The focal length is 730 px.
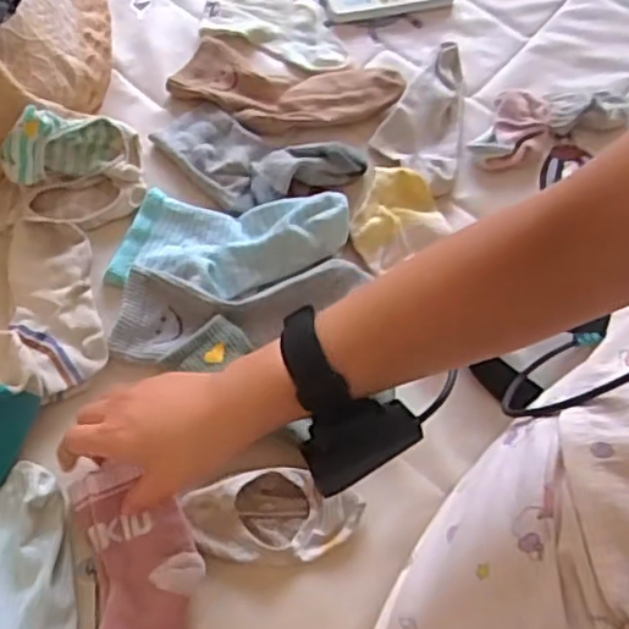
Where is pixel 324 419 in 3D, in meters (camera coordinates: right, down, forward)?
(0.002, 0.061, 0.433)

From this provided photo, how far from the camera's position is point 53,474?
49.6 centimetres

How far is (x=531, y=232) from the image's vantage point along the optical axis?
37.9 cm

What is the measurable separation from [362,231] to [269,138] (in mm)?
127

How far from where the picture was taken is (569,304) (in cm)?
39.6

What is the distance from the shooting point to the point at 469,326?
407 millimetres

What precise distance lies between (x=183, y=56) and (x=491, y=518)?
19.94 inches

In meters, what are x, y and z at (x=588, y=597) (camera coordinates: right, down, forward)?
(0.136, 0.145, 0.406)

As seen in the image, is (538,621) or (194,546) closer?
(538,621)

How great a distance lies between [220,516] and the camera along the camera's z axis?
20.00 inches

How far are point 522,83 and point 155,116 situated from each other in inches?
13.81

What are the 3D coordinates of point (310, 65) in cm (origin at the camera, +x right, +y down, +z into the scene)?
(-0.8, -24.1, 70.5)

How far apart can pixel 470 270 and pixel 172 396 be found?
19.2cm

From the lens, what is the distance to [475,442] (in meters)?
0.57

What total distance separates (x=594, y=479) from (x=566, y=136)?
14.93 inches

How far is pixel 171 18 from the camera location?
72.1 centimetres

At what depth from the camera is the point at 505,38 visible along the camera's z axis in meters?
0.76

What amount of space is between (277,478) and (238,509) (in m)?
0.04

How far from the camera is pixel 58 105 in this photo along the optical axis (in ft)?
1.90
